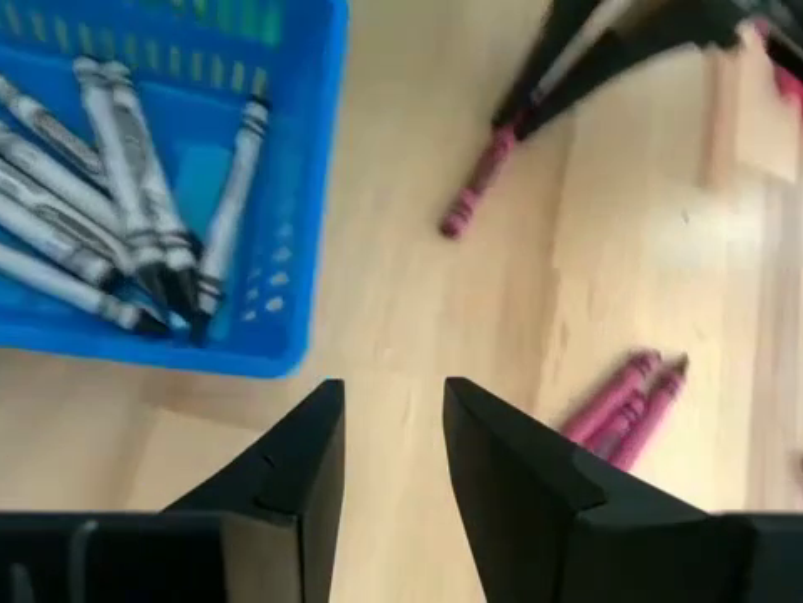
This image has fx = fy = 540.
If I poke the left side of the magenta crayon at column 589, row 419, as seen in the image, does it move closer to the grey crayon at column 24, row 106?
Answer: No
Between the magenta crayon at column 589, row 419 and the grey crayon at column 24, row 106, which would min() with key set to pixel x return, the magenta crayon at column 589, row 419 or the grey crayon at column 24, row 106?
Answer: The grey crayon
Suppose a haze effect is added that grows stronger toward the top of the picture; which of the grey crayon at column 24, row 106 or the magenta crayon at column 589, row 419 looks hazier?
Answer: The grey crayon
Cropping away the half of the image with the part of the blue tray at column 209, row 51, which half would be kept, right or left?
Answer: Right
